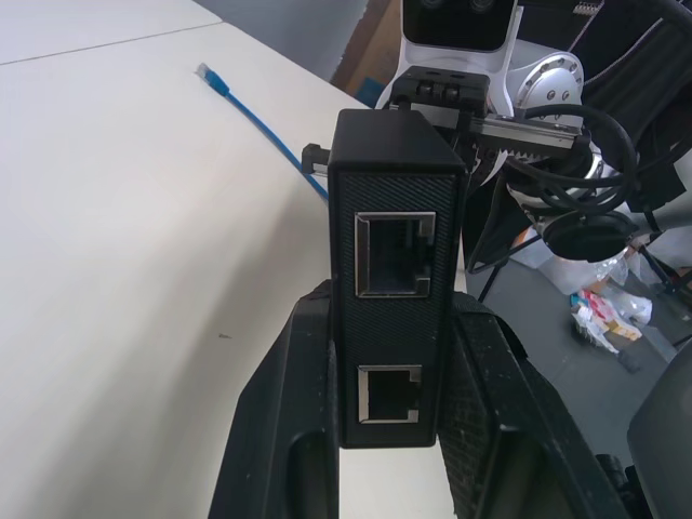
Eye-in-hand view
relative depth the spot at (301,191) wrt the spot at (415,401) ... 28.3 cm
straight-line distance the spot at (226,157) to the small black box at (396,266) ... 30.3 cm
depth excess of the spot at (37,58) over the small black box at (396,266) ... 23.8 cm
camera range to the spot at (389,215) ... 7.0 cm
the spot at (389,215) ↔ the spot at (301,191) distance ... 30.1 cm
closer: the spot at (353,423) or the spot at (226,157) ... The spot at (353,423)
